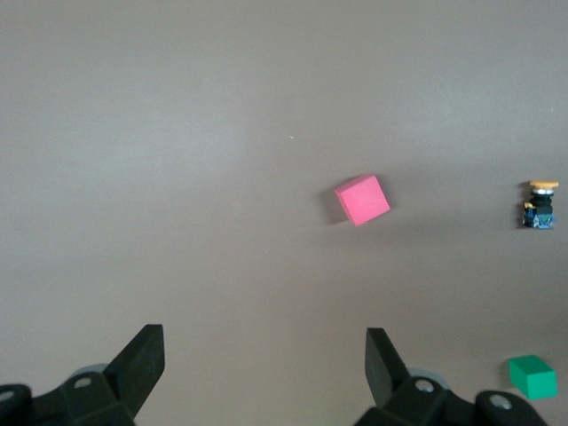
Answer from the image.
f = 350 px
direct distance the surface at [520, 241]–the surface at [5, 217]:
89.8 cm
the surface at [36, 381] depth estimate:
63.8 cm
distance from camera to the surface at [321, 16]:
53.8 cm
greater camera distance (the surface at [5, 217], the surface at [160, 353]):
the surface at [5, 217]
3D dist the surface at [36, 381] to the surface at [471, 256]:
82.9 cm
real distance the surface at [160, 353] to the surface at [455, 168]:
56.6 cm
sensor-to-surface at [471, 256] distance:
60.5 cm
